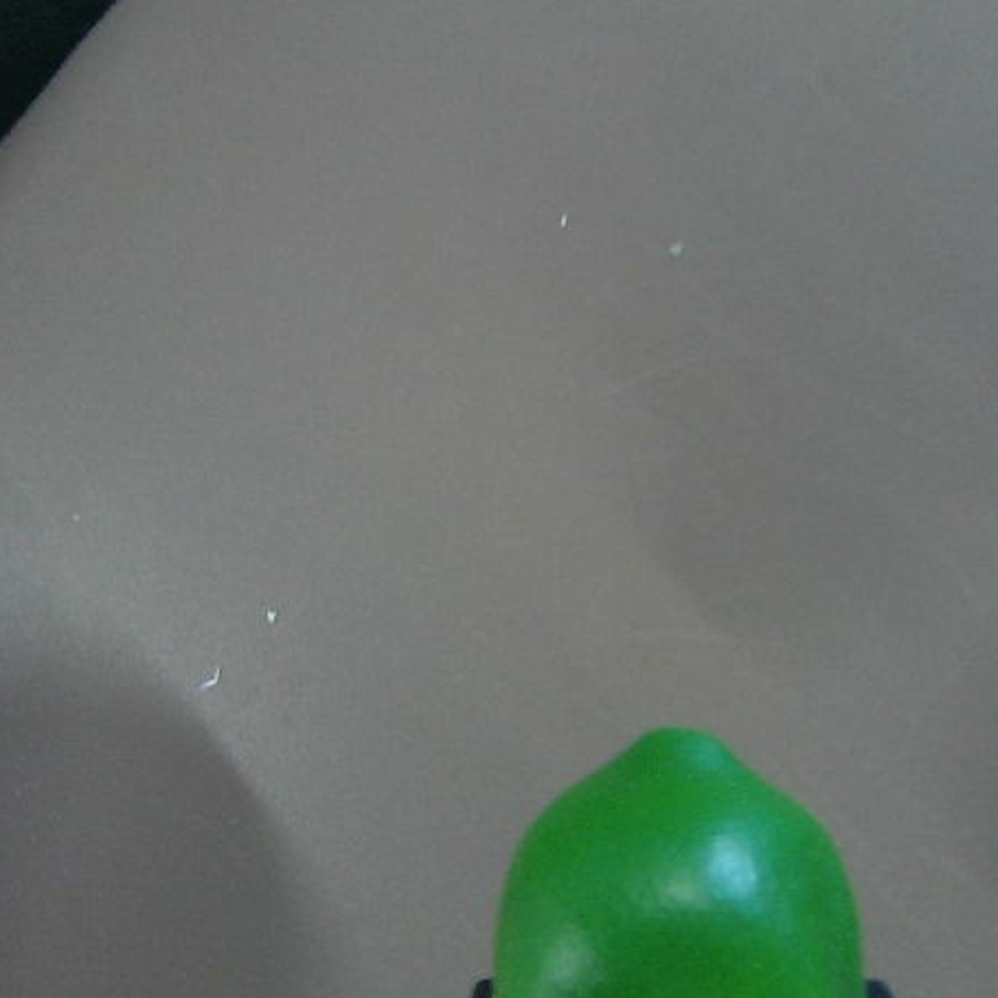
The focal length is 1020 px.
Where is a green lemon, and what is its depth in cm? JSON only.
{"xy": [674, 882], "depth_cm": 12.8}
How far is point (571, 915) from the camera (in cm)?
13.0
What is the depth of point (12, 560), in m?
0.277
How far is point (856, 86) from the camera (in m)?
0.226
